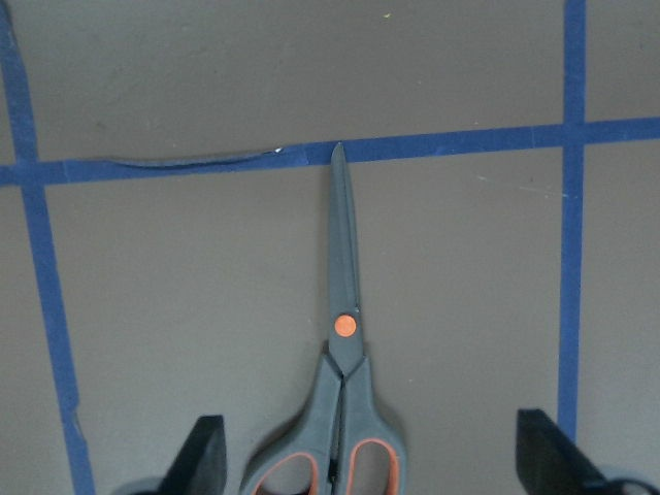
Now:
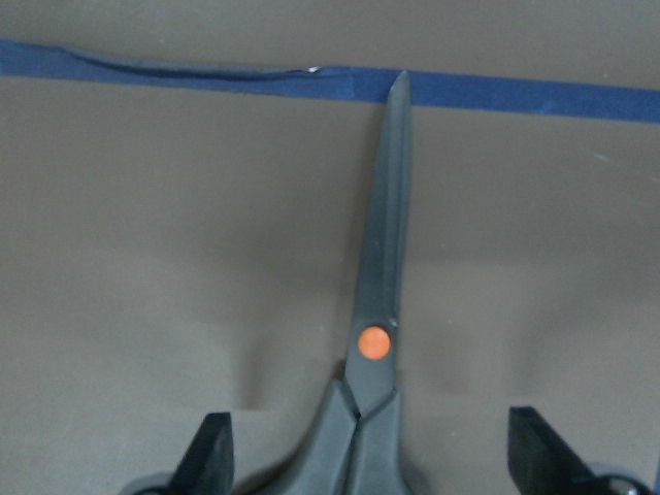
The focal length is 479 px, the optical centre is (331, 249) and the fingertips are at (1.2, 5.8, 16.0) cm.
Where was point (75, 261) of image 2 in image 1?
[136, 299]
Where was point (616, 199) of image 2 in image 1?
[497, 204]
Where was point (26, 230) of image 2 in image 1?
[100, 284]
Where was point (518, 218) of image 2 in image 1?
[431, 226]
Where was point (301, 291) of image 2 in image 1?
[291, 298]
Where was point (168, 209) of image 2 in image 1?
[193, 255]
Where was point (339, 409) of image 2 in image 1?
[329, 373]
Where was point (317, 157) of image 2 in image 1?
[289, 206]
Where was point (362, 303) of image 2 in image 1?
[333, 300]
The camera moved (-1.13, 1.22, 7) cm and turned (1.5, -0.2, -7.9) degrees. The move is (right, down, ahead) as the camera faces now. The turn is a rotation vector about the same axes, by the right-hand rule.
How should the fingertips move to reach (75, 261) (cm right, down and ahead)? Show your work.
In image 1: (136, 299)
Lens distortion: small
Corrected for the turn = (136, 299) rotated by (-1.5, 0.2, 7.9) degrees = (132, 284)
Disparity in x = 132 - 75 = 57 px
Pixels from centre = 132 - 331 = -199 px
Depth = (focal length × move right - pixels from centre × move ahead) / disparity = (479 × (-1.13) - (-199) × 7) / 57 = (-541.27 - (-1393)) / 57 = 851.73 / 57 = 14.9 cm
Right of the camera = (x - centre x) × depth / focal length = (75 - 331) × 14.9 / 479 = -8.0 cm
Down from the camera = (y - centre y) × depth / focal length = (261 - 249) × 14.9 / 479 = 0.4 cm
Offset = (right, down, depth) - fingertips = (-8.0, 0.4, 14.9) - (1.2, 5.8, 16.0) = (-9.2, -5.4, -1.1) cm
Between the fingers? no
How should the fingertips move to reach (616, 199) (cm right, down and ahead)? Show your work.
In image 1: (497, 204)
Lens distortion: small
Corrected for the turn = (497, 204) rotated by (-1.5, 0.2, 7.9) degrees = (502, 240)
Disparity in x = 502 - 616 = -114 px
Pixels from centre = 502 - 331 = 171 px
Depth = (focal length × move right - pixels from centre × move ahead) / disparity = (479 × (-1.13) - 171 × 7) / (-114) = (-541.27 - 1197) / (-114) = -1738.27 / (-114) = 15.2 cm
Right of the camera = (x - centre x) × depth / focal length = (616 - 331) × 15.2 / 479 = 9.0 cm
Down from the camera = (y - centre y) × depth / focal length = (199 - 249) × 15.2 / 479 = -1.6 cm
Offset = (right, down, depth) - fingertips = (9.0, -1.6, 15.2) - (1.2, 5.8, 16.0) = (7.8, -7.4, -0.8) cm
Between the fingers? no
